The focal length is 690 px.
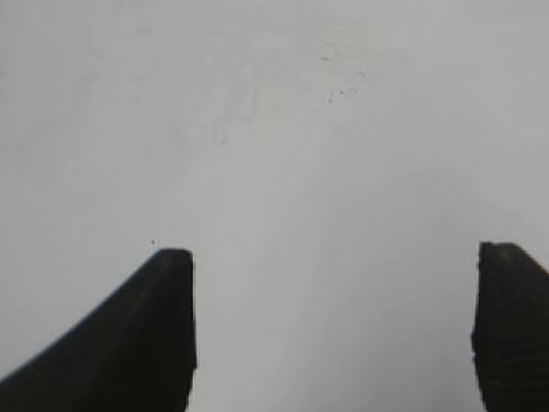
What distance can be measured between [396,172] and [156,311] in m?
0.334

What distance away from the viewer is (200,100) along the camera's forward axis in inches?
18.19

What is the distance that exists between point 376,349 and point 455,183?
11.6cm

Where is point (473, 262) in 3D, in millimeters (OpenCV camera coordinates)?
(112, 32, 384)

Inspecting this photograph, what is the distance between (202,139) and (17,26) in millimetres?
174

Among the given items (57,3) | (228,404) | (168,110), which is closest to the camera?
(228,404)

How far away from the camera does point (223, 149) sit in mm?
439

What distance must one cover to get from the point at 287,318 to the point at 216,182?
0.327 feet

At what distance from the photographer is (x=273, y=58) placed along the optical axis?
47.9 cm

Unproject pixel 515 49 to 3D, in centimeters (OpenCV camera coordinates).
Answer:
(17.0, -11.0, 46.9)

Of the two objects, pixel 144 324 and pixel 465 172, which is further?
pixel 465 172

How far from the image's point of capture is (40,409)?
78 mm

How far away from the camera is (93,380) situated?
0.271 feet

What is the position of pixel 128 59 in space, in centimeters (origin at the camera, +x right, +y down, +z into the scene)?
(-10.0, -10.2, 48.6)

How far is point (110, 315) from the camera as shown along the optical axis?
0.318 feet

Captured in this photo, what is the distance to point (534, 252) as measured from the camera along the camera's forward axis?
15.12 inches

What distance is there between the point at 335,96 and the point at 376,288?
143 mm

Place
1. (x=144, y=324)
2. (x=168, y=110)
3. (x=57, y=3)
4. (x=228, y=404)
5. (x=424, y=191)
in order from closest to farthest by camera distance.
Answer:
(x=144, y=324), (x=228, y=404), (x=424, y=191), (x=168, y=110), (x=57, y=3)

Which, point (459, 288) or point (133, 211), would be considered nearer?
point (459, 288)

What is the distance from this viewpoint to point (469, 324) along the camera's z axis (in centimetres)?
36.5

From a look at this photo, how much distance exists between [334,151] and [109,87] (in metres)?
0.159

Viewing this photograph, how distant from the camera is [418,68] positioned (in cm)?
46.5
